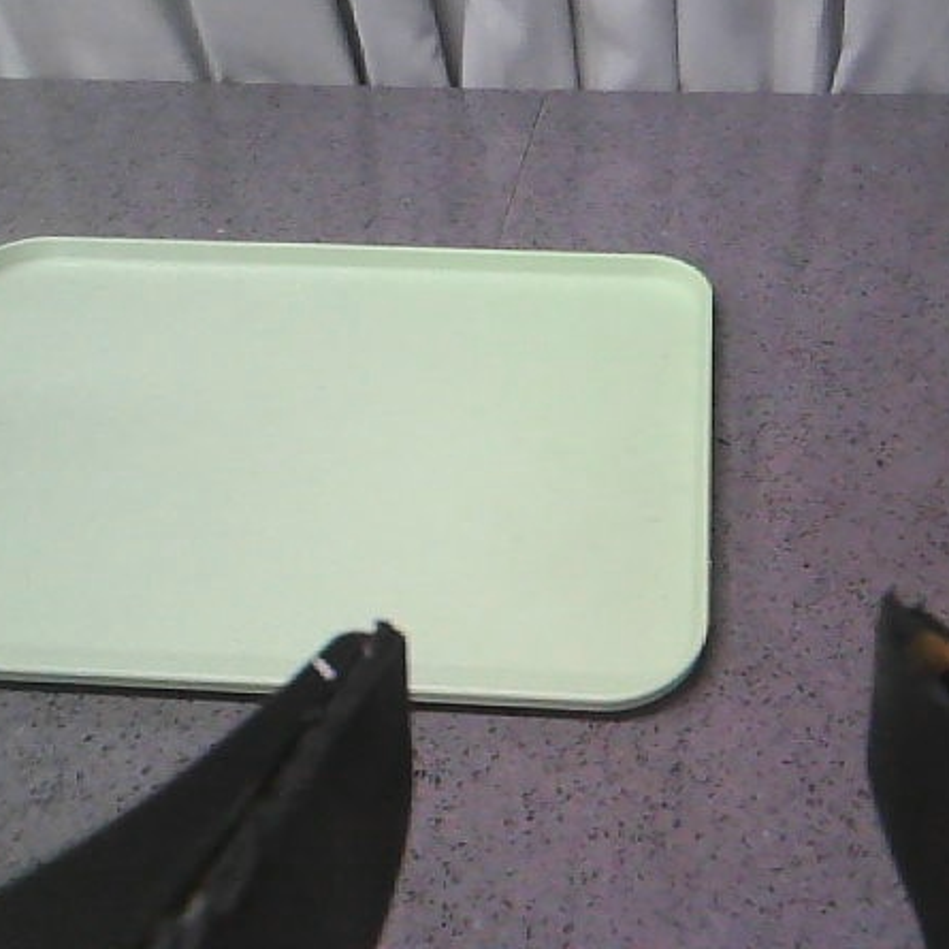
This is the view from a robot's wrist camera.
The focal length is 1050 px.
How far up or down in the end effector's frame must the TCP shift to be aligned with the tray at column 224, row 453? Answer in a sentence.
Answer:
It's 9.6 cm down.
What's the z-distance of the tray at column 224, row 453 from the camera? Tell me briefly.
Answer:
Roughly 43.1 cm from the viewpoint.
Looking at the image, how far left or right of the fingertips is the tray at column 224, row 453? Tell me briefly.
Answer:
Approximately 16.4 cm to the left.
